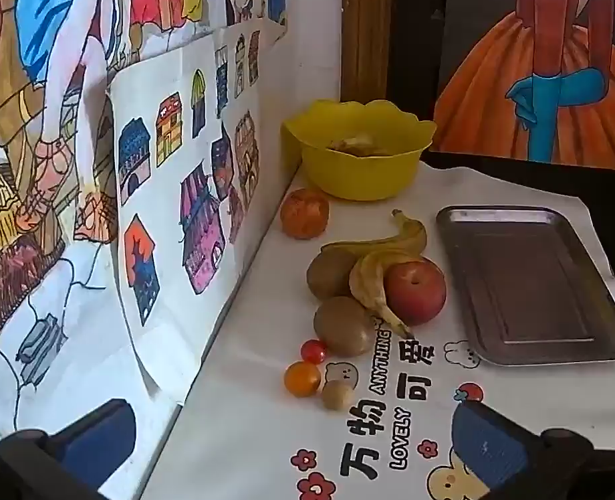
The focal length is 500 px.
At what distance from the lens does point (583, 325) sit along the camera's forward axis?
508 mm

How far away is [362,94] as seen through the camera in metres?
0.79

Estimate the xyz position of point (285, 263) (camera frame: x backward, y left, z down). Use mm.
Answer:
(-604, 26, 16)

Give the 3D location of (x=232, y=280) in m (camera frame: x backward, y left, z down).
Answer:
(-0.496, 0.076, 0.030)

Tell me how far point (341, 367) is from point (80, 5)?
382 millimetres

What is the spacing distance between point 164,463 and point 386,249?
0.35 m

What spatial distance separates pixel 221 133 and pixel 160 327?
0.19 m

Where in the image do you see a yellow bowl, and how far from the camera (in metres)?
[361,151], 0.658 metres

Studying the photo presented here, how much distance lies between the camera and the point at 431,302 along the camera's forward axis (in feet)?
1.60

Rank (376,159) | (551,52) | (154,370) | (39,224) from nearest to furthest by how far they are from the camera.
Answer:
(39,224) < (154,370) < (376,159) < (551,52)

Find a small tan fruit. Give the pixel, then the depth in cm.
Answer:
(336, 395), 42.0 cm

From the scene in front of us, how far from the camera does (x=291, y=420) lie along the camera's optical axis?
41.9cm

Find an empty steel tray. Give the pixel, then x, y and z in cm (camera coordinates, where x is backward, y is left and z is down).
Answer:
(532,282), at (-57.4, -28.2, 3.7)

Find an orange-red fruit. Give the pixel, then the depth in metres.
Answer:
[305,213], 0.614 metres

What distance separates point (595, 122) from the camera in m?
0.99

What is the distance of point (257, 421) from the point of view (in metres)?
0.42

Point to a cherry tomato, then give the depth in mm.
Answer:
[313,352], 463 mm

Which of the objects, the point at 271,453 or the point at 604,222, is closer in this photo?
the point at 271,453

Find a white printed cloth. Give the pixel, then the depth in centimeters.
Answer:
(265, 462), 38.1 centimeters

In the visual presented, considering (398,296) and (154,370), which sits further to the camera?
(398,296)

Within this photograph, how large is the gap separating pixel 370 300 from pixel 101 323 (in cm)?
26.7

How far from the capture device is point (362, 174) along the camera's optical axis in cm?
65.8

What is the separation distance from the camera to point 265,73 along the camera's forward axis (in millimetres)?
574
